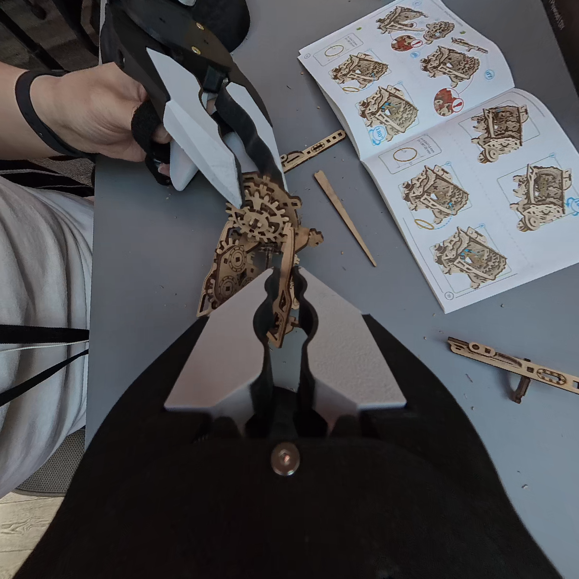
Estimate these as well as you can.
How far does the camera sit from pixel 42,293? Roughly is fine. Depth: 24 centimetres.
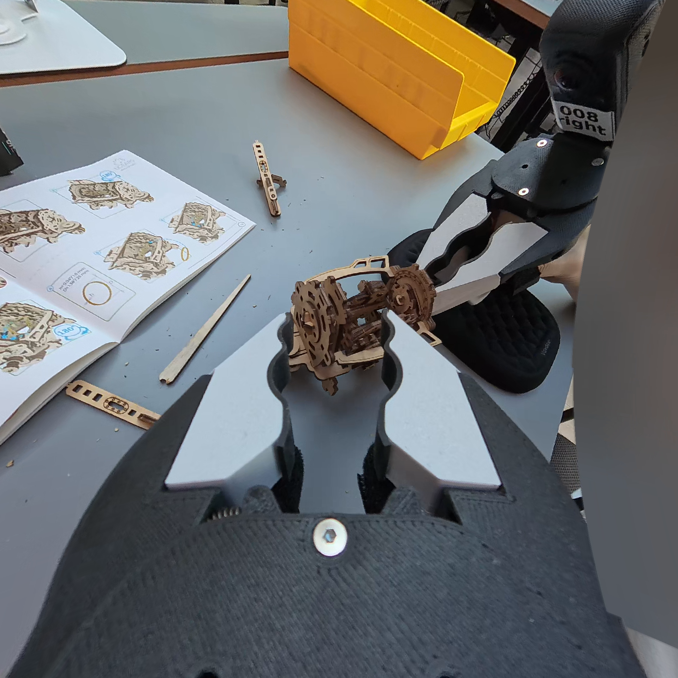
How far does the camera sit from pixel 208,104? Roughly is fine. Depth: 34 centimetres.
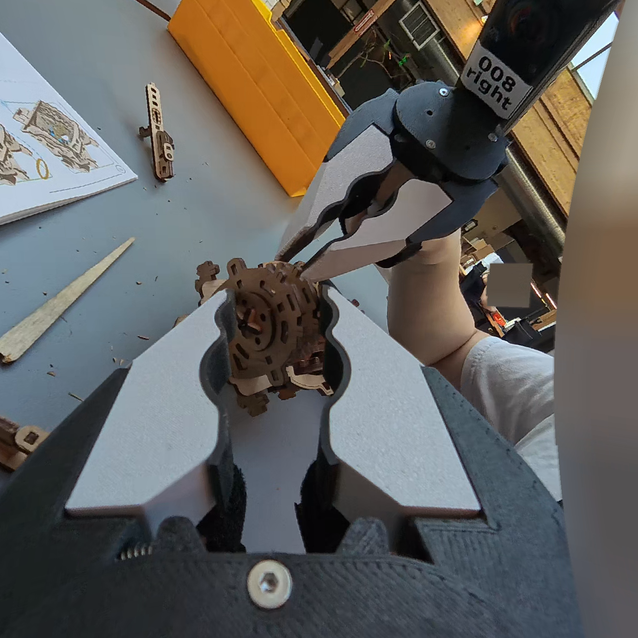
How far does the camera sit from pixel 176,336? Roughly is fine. Depth: 10 centimetres.
